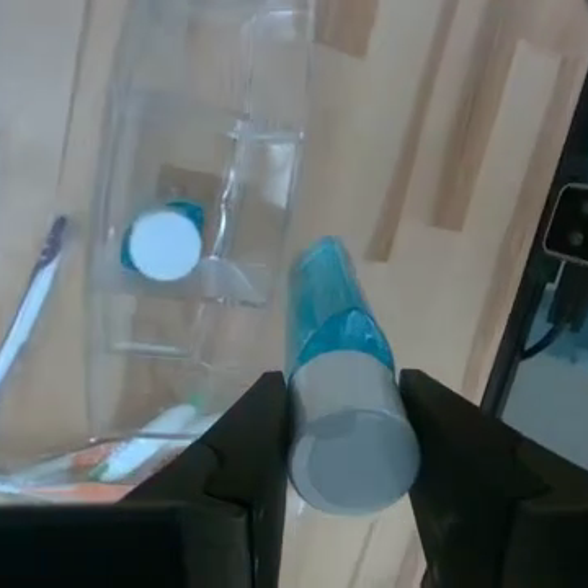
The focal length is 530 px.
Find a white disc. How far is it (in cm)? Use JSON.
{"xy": [162, 247], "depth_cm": 16.9}
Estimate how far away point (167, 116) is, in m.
0.247
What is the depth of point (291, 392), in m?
0.096
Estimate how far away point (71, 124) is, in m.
0.235
